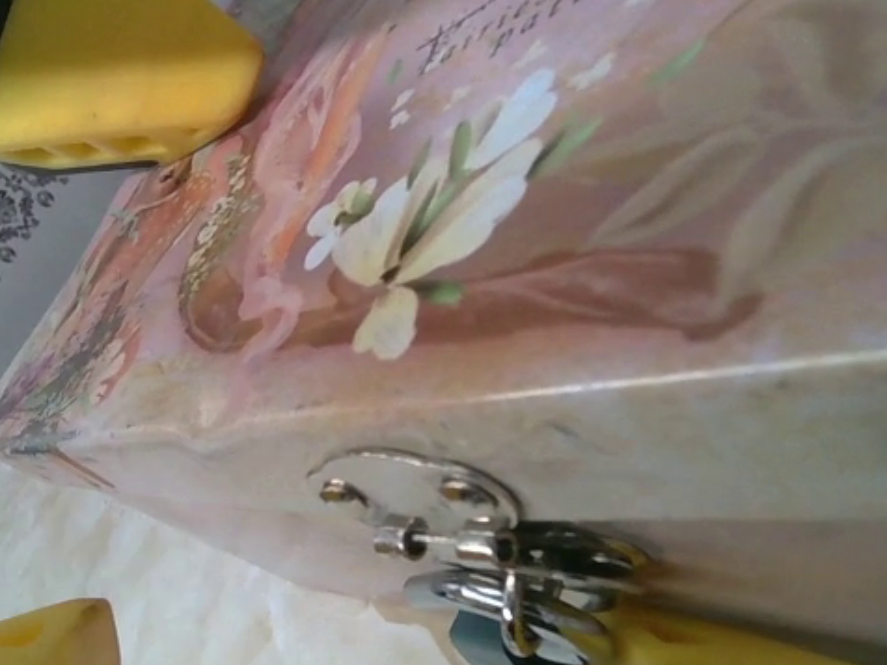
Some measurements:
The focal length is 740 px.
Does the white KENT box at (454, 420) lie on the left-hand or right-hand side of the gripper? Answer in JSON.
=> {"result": null}
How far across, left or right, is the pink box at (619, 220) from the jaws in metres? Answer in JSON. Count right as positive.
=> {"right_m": 0.019}
